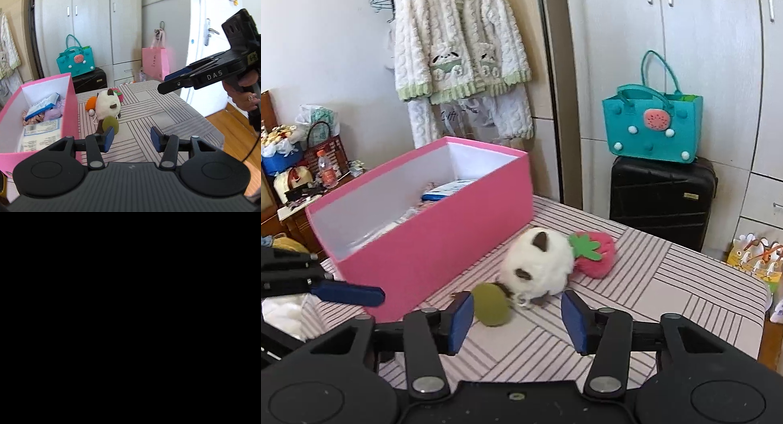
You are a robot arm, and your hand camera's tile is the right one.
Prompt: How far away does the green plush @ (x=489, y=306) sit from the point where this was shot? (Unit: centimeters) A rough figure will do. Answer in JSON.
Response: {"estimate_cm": 29}

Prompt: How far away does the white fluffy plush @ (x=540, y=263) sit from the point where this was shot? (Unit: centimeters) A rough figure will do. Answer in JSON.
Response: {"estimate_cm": 30}

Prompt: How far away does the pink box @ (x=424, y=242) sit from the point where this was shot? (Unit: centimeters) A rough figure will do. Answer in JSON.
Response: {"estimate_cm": 33}

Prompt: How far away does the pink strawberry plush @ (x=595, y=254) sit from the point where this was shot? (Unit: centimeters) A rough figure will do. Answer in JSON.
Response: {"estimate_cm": 34}

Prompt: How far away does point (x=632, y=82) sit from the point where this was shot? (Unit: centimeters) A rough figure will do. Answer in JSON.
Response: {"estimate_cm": 97}

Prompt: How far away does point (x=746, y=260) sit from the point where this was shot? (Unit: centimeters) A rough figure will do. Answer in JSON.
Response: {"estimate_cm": 87}

